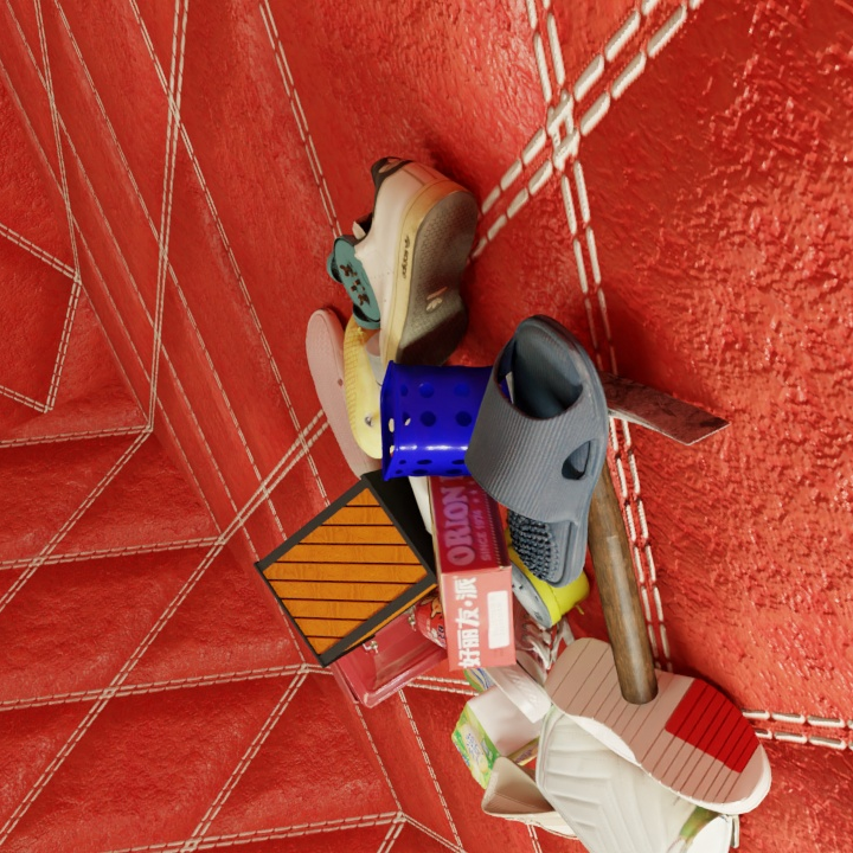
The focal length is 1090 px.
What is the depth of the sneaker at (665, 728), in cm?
93.6
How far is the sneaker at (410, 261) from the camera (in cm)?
91.9
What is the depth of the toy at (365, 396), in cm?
116.5
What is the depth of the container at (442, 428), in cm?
91.6
